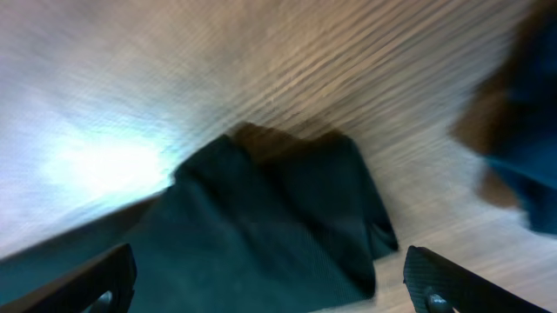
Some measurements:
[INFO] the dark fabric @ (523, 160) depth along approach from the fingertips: 0.027 metres
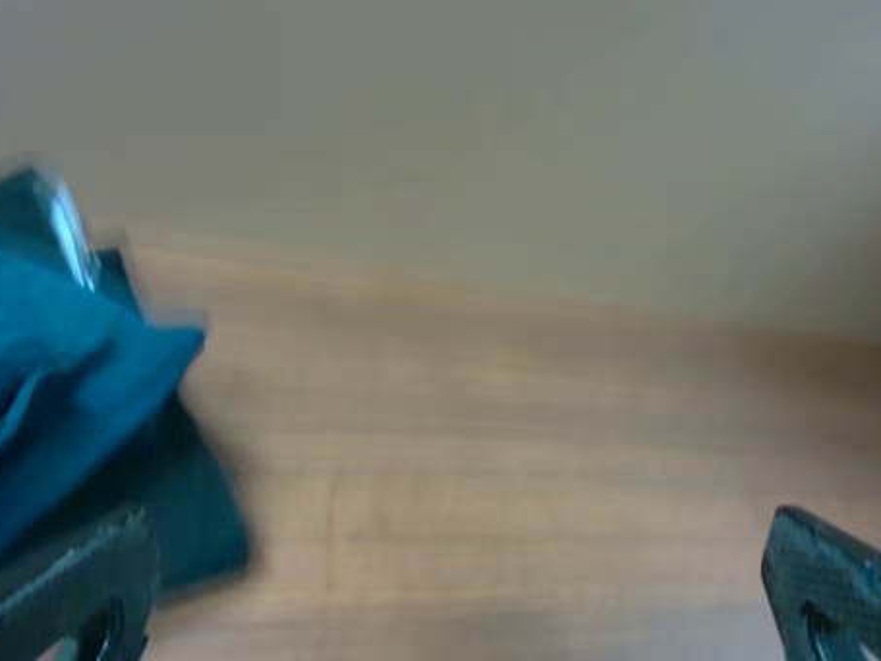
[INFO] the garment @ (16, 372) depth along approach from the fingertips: 0.170 metres
